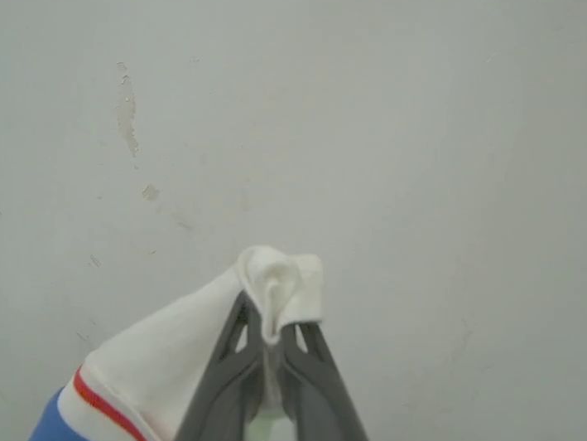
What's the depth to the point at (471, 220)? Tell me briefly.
Approximately 15.1in.
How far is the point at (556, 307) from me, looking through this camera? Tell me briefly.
About 15.1in from the camera.
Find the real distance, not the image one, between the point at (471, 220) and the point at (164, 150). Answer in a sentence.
They're about 11.8in apart.
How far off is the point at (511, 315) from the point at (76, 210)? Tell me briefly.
approx 17.4in
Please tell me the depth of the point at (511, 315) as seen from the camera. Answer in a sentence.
I'd say 15.2in.
